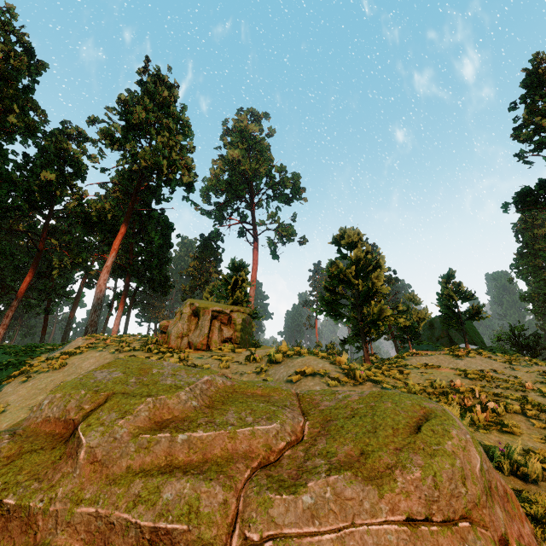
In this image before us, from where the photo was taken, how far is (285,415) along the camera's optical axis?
2904 mm

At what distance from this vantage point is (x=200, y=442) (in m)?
2.51

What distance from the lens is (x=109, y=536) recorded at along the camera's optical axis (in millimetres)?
2027

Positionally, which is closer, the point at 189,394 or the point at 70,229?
the point at 189,394

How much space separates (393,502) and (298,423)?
3.37 feet

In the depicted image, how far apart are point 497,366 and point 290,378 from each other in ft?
45.0

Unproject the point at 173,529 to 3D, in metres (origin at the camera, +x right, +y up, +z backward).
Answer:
(-0.71, -1.84, -1.96)

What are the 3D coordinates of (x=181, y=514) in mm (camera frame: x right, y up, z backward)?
(-676, -1776, -2012)

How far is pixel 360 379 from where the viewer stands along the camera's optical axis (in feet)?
26.8

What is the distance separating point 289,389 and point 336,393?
2.01ft

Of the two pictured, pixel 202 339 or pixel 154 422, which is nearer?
pixel 154 422

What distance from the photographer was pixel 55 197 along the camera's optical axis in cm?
2677

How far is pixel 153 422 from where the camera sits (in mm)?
2691

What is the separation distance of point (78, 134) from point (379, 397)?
4375 centimetres

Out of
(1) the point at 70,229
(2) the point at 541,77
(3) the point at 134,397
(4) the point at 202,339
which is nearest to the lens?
(3) the point at 134,397

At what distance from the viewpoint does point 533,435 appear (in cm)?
732

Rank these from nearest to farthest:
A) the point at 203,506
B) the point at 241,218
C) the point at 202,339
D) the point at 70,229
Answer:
the point at 203,506
the point at 202,339
the point at 70,229
the point at 241,218

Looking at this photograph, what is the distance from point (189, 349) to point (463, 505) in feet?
40.8

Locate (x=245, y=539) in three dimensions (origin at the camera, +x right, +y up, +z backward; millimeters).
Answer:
(-189, -1822, -1865)

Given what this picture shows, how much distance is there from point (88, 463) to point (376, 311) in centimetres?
1659

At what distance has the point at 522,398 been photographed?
9.78 meters

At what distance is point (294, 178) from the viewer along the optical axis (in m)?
54.6

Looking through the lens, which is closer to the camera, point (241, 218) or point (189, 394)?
point (189, 394)
